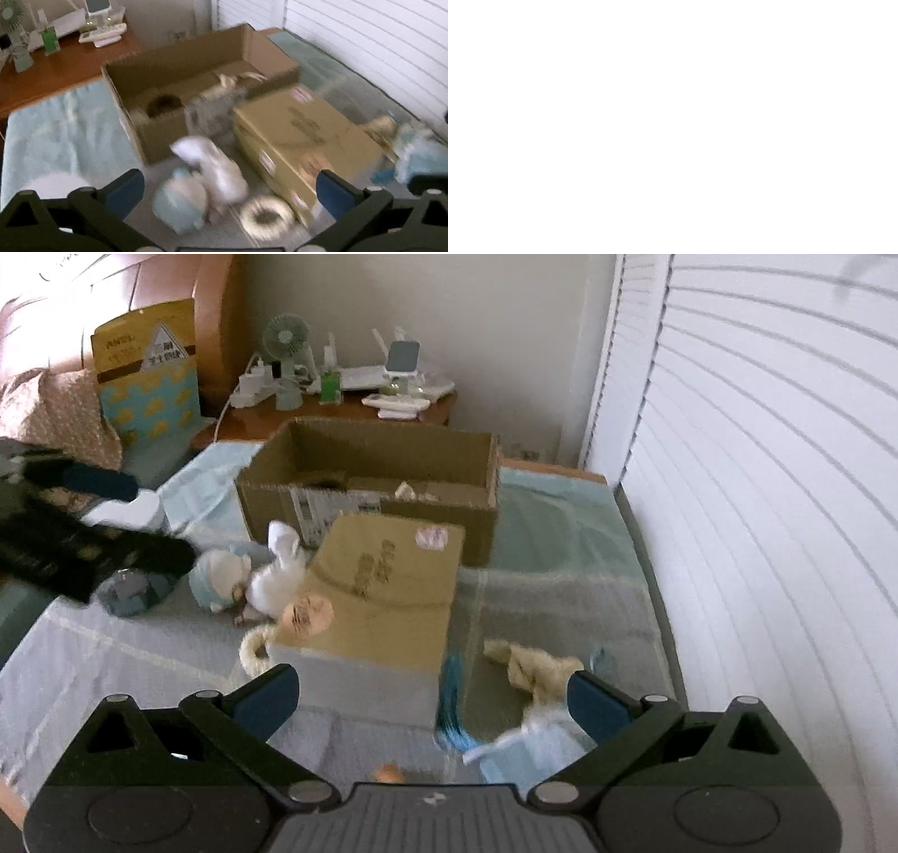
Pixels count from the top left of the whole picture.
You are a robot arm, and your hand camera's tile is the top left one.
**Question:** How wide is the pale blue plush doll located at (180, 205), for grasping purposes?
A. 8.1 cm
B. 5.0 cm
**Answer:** B

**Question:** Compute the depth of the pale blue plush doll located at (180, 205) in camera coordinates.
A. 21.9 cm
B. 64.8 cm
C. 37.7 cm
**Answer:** A

